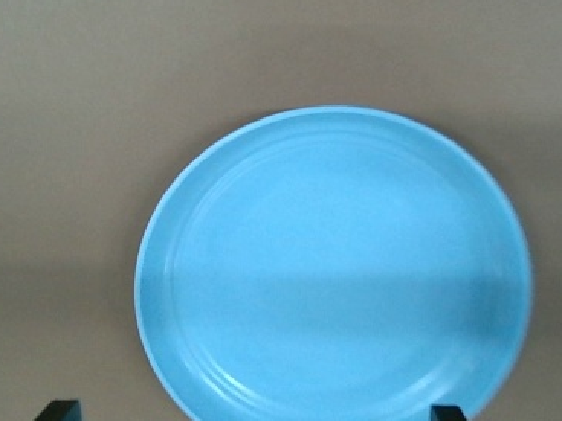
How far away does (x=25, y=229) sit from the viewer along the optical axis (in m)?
0.32

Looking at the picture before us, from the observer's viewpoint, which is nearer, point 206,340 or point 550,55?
point 550,55

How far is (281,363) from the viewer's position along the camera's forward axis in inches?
12.93

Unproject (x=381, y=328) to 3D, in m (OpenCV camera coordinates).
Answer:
(0.055, 0.064, 0.322)

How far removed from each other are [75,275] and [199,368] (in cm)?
8.4

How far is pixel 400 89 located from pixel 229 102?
0.280 ft

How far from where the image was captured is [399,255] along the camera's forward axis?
12.22 inches

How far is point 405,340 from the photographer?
323 millimetres

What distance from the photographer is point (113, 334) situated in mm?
333

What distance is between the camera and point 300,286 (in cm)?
31.7

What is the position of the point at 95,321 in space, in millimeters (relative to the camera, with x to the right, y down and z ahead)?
(-103, 61, 331)

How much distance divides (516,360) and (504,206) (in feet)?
0.32

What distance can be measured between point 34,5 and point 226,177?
125mm

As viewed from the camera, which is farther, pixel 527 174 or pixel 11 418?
pixel 11 418

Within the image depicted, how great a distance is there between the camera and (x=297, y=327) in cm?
32.3

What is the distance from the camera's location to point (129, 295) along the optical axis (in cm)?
32.6

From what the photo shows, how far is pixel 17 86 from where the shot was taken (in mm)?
298

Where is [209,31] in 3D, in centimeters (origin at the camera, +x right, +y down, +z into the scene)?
(-3.4, -8.7, 28.7)

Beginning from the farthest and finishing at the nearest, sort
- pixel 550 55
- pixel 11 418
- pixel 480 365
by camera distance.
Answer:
pixel 11 418
pixel 480 365
pixel 550 55

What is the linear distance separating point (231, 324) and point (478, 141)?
162 mm

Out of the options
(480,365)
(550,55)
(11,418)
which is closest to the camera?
(550,55)

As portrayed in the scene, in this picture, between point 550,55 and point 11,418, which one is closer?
point 550,55

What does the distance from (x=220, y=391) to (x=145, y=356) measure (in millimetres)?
47
